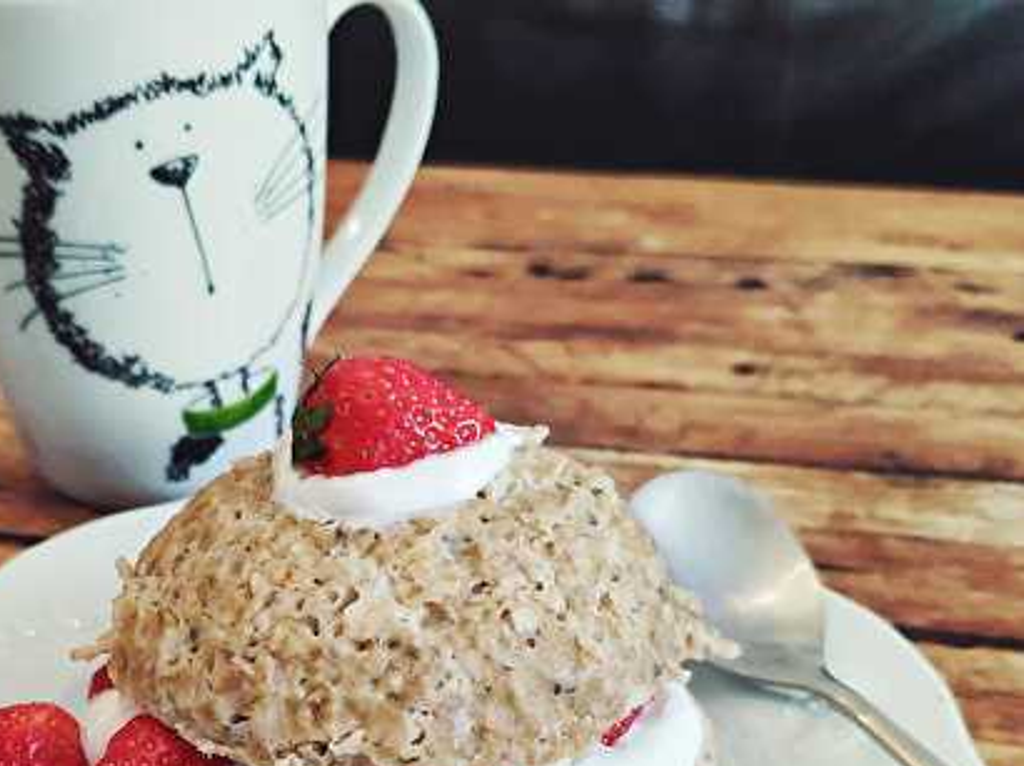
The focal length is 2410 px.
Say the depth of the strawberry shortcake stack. The photo places the strawberry shortcake stack at a depth of 0.325 m.
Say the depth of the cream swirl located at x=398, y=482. The photo places the cream swirl located at x=398, y=482 at a depth of 0.338 m.
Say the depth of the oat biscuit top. The photo places the oat biscuit top at a depth of 0.327 m.
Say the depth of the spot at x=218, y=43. The photo places the spot at x=218, y=43 at a depth of 0.395 m.
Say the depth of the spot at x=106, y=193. The photo places the spot at x=106, y=193 at a depth of 0.405 m.
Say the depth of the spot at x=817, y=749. The photo places the spot at x=817, y=749 at a depth of 0.374 m.
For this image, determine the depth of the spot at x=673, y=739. The distance between the lens and the spot at x=673, y=739 is 0.356 m.
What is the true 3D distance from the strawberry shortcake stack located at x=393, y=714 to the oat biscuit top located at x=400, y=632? The oat biscuit top located at x=400, y=632 lies at a distance from the strawberry shortcake stack located at x=393, y=714 of about 0.011 m.
